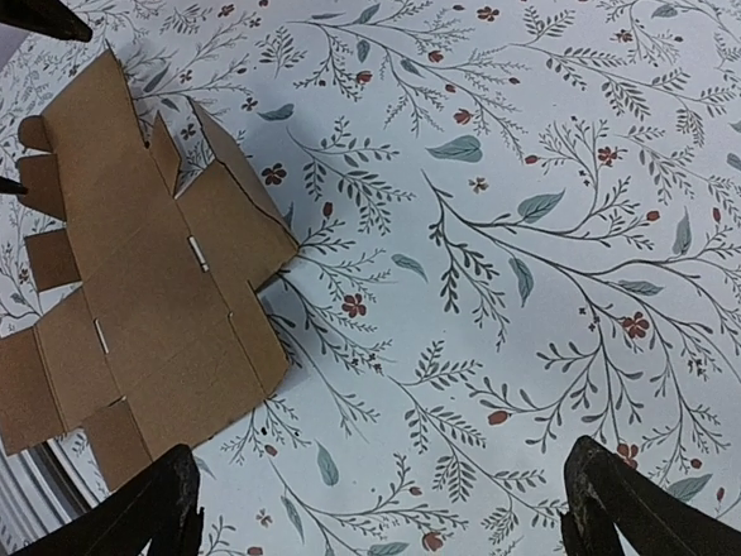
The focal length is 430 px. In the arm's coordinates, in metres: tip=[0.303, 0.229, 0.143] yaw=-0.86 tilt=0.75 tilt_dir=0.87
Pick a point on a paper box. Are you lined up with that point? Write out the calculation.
Paper box: pixel (162, 350)
Where the gripper would land if lowered straight down: (417, 421)
Error right in the image ≈ -0.166 m
Error up in the image ≈ 0.039 m
Image right, in the arm's axes = (cos(yaw), sin(yaw)) = (cos(-0.86), sin(-0.86)) = (0.652, -0.758)
Image up, in the arm's axes = (-sin(yaw), cos(yaw)) = (0.758, 0.652)
Move = error right * image right + error up * image up = -0.166 * (0.652, -0.758) + 0.039 * (0.758, 0.652) = (-0.079, 0.151) m
New position = tip + move = (0.303, 0.229) + (-0.079, 0.151) = (0.224, 0.380) m
Distance to move = sqrt((-0.079)^2 + 0.151^2) = 0.170 m
Lined up (within 0.02 m)? 0.170 >= 0.02, so no
